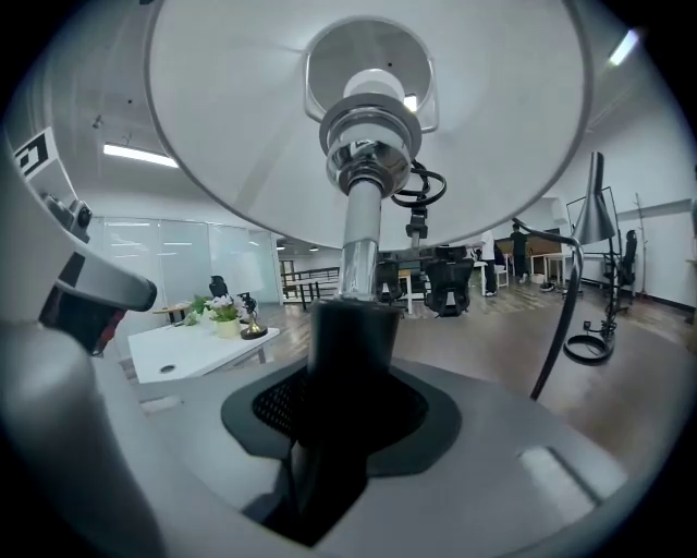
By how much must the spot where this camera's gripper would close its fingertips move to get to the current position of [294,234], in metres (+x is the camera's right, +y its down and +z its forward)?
(-0.045, -0.094, 0.050)

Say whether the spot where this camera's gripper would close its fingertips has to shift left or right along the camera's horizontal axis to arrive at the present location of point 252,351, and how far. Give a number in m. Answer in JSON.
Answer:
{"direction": "left", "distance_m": 0.383}

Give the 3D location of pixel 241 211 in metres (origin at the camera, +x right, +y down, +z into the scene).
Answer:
(-0.097, -0.059, 0.130)

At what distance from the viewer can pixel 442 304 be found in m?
1.651

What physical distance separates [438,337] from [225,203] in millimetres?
600

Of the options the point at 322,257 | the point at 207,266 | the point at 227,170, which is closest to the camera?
the point at 227,170

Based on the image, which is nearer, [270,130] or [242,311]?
[270,130]

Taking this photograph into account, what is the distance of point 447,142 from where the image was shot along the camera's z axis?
4.56 inches

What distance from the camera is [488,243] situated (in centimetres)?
285.8

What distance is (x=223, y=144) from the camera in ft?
0.314

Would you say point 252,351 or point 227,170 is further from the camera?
point 252,351

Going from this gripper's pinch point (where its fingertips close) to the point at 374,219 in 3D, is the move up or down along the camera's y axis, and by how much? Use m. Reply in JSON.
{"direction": "up", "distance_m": 0.081}

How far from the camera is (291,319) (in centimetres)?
307.4

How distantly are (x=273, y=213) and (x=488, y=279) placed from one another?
13.561ft

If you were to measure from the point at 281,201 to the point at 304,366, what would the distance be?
0.138 meters

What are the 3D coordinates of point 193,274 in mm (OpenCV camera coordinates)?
(-3016, -47, 2537)

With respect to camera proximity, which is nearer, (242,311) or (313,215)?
(313,215)

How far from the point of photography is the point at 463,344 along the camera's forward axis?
1.313 feet

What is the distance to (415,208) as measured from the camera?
0.139 meters

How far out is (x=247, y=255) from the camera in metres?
0.641

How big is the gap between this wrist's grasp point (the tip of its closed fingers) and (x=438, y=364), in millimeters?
370

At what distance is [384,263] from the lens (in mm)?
2464

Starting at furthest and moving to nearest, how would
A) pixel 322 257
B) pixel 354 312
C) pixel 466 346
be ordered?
pixel 322 257
pixel 466 346
pixel 354 312

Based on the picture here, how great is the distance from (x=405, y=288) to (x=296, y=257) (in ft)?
9.814

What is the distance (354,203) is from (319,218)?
0.081 m

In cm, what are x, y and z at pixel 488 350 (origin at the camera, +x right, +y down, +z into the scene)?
(37.7, 19.7, 33.8)

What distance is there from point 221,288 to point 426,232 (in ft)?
11.090
